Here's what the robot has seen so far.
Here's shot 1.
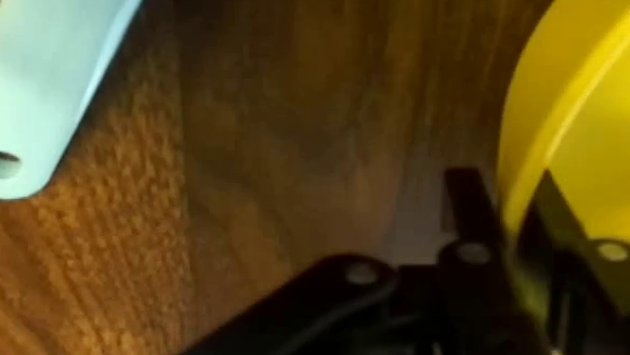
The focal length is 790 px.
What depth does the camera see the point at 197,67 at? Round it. About 0.19 meters.
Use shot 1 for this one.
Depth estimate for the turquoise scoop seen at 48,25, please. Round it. About 0.15 meters.
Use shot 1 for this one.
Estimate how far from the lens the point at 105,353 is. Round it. About 0.23 meters.
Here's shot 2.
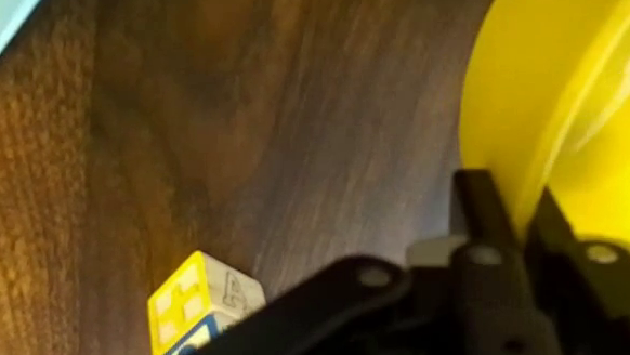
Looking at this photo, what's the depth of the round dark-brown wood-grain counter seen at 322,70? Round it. About 0.26 meters.
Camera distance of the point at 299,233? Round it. About 0.30 meters.
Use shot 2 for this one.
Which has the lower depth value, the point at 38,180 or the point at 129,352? The point at 38,180.
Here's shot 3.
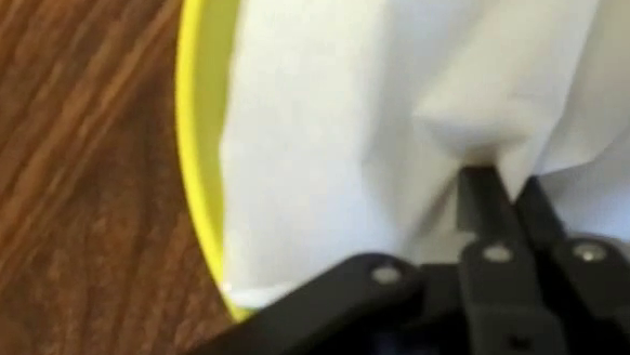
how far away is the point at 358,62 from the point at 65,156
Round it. About 0.10 meters.
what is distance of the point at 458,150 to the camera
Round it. About 0.16 meters.
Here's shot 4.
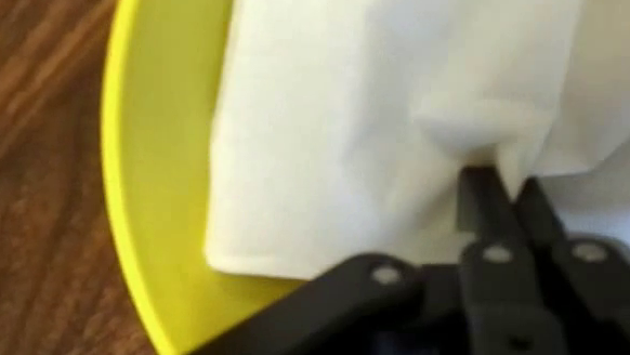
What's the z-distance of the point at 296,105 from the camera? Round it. About 0.16 meters.
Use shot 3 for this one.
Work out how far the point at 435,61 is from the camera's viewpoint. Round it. About 0.16 meters.
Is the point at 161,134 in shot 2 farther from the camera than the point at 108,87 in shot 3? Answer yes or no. Yes.
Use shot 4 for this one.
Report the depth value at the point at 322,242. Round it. About 0.17 meters.
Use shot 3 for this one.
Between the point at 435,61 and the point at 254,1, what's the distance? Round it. About 0.04 meters.
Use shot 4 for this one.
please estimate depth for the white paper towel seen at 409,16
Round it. About 0.15 meters.
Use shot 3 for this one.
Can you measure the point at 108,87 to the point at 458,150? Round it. About 0.10 meters.
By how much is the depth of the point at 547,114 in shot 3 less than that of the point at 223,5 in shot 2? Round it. 0.08 meters.
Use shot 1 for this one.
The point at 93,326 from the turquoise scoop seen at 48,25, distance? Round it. About 0.10 meters.
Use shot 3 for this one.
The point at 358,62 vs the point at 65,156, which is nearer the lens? The point at 358,62.
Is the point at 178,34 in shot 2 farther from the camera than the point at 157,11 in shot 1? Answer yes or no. Yes.
